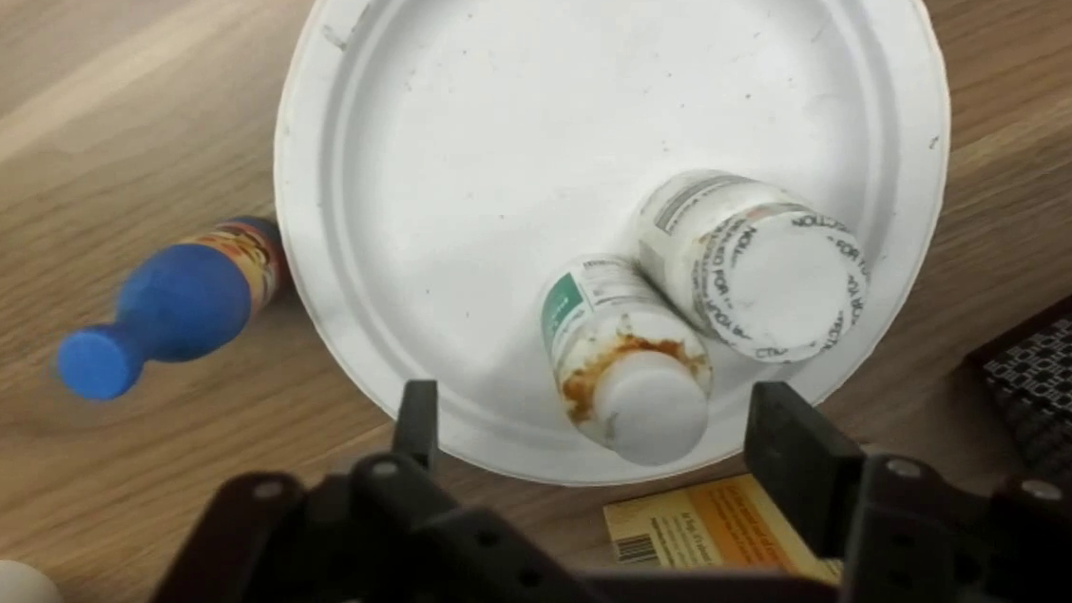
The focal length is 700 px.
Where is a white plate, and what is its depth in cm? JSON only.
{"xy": [510, 162], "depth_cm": 24.4}
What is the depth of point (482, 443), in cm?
25.8
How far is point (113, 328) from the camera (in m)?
0.157
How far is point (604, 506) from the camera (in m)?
0.282
